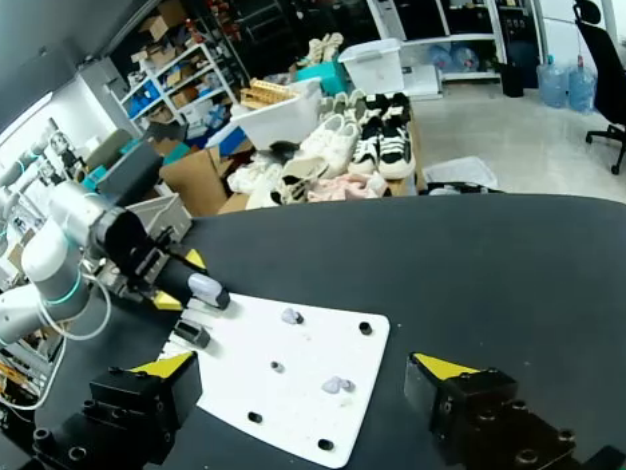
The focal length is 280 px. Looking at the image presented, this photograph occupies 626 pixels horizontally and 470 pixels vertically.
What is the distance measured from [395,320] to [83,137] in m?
5.01

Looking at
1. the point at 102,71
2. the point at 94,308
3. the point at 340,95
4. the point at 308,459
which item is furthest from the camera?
the point at 102,71

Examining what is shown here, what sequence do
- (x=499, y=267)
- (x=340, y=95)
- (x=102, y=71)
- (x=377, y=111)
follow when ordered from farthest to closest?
(x=102, y=71), (x=340, y=95), (x=377, y=111), (x=499, y=267)

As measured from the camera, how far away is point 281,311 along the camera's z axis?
1.072 feet

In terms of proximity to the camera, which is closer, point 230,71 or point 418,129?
point 418,129

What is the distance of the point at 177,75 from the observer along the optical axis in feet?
9.93

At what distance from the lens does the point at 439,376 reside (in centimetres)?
7.8

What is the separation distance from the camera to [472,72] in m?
2.17

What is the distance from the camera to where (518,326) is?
21.1 cm

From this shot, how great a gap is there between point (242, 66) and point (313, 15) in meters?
1.12

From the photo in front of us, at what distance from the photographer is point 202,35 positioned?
2593mm

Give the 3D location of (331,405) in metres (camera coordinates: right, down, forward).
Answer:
(0.018, 0.156, 0.227)

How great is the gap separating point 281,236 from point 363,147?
1.872 ft

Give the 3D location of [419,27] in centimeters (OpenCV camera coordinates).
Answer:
(101.8, -199.1, 201.5)

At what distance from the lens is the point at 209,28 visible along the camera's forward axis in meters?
2.55

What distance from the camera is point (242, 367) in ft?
0.95

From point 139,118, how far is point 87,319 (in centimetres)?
469.6

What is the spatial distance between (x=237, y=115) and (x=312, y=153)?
556 millimetres

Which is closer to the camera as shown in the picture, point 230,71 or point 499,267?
point 499,267

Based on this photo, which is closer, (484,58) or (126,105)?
(484,58)

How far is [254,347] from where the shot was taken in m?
0.30

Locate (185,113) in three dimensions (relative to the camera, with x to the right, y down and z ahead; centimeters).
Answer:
(-175.3, -172.6, 339.0)

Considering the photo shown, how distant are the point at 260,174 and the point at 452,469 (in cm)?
106.5
